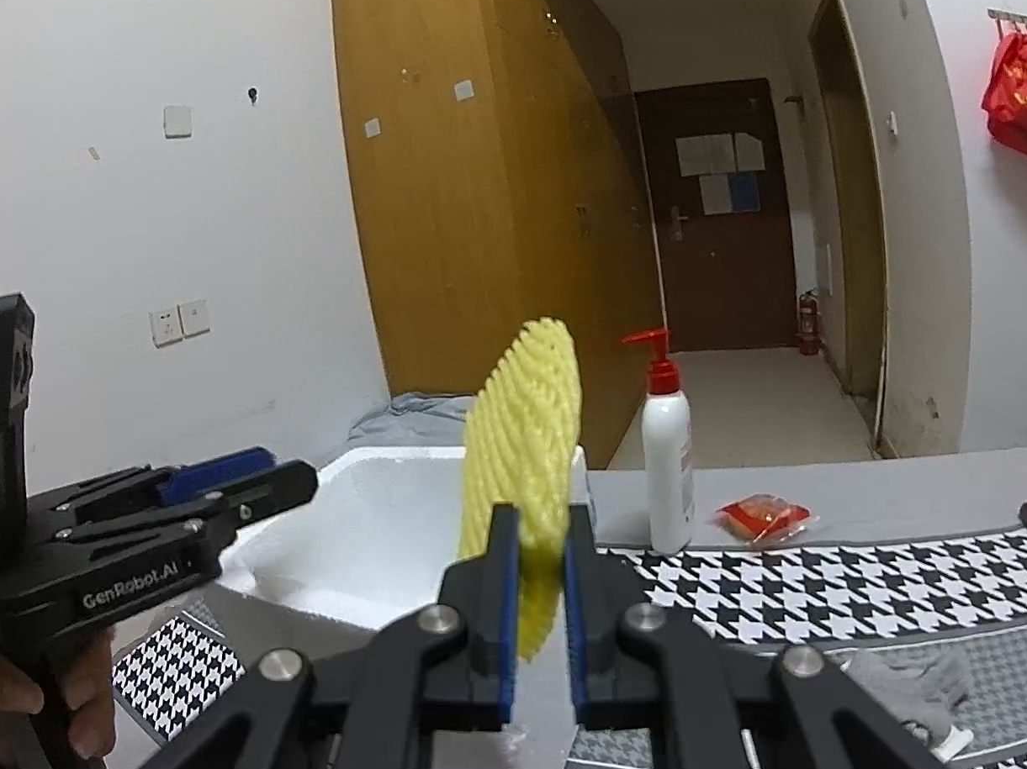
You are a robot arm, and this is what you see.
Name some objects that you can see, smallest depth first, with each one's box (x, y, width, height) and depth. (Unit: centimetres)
1. white pump bottle: [622, 328, 73, 226]; 41.0 cm
2. red snack packet: [717, 494, 99, 55]; 42.3 cm
3. white wall socket: [150, 306, 33, 42]; 99.6 cm
4. white wall socket: [178, 299, 32, 39]; 107.2 cm
5. gray cloth: [346, 392, 129, 56]; 163.4 cm
6. red fire extinguisher: [798, 291, 23, 65]; 329.3 cm
7. brown door: [636, 79, 161, 272]; 338.1 cm

